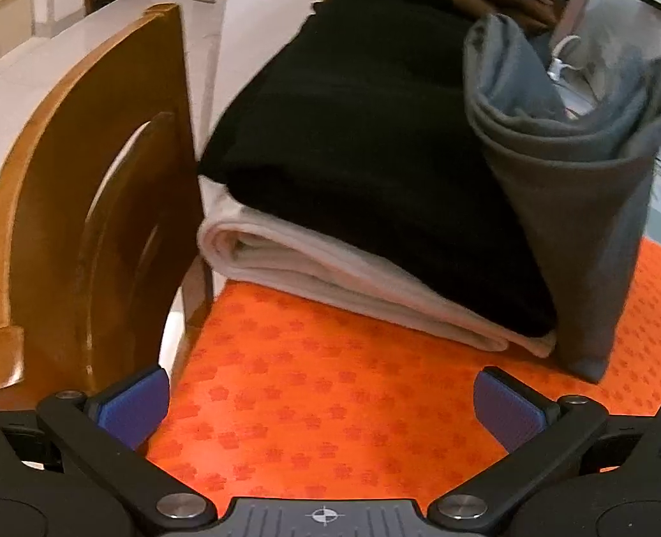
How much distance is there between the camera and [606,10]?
0.897 metres

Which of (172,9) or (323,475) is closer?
(323,475)

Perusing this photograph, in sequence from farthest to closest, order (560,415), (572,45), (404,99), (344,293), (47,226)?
(572,45) → (344,293) → (404,99) → (47,226) → (560,415)

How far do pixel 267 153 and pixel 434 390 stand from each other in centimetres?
20.3

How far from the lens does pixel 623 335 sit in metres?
0.426

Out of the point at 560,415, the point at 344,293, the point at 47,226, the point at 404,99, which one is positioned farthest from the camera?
the point at 344,293

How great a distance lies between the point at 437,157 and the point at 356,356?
5.86 inches

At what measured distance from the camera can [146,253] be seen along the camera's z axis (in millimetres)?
461

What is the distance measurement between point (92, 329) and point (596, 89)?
1.109 metres

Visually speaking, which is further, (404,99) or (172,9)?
(172,9)

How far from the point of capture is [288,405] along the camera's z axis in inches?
11.83

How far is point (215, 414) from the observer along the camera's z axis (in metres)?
0.284

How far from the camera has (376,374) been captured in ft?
1.086

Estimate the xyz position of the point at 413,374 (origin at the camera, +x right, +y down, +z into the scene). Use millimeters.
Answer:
(60, 77, 339)

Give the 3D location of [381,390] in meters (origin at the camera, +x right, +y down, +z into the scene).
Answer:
(0.035, 0.085, 0.324)

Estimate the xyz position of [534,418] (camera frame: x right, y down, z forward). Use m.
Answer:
(0.046, 0.034, 0.097)

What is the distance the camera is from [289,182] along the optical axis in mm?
281

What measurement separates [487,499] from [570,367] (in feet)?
1.162

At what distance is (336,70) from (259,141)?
0.094 meters

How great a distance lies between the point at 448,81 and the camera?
13.50 inches

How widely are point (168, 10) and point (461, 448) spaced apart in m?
0.457

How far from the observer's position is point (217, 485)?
25.5 centimetres

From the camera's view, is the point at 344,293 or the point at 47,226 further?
the point at 344,293
